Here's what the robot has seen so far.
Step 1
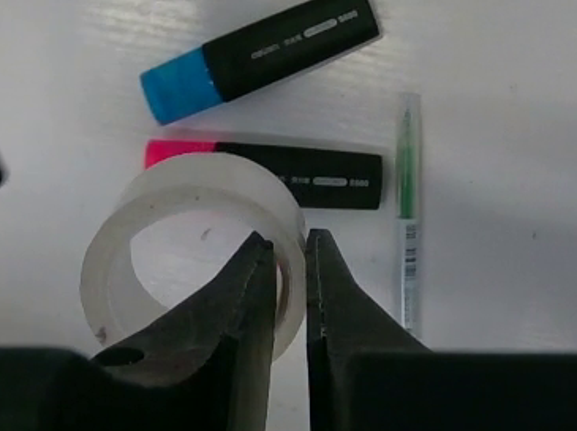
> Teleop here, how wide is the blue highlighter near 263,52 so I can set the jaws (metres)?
Looks like 0.026 m.
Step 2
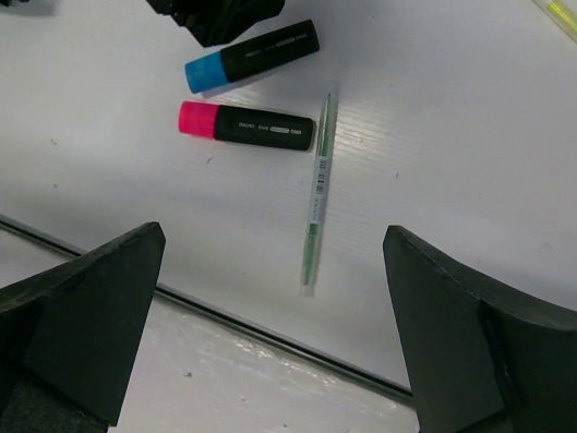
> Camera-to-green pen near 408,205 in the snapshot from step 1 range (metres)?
Close to 0.265 m.
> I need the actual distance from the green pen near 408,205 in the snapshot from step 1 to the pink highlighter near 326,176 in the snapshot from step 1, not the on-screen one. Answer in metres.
Close to 0.038 m.
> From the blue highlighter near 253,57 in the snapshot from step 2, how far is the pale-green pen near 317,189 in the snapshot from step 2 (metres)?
That's roughly 0.107 m.
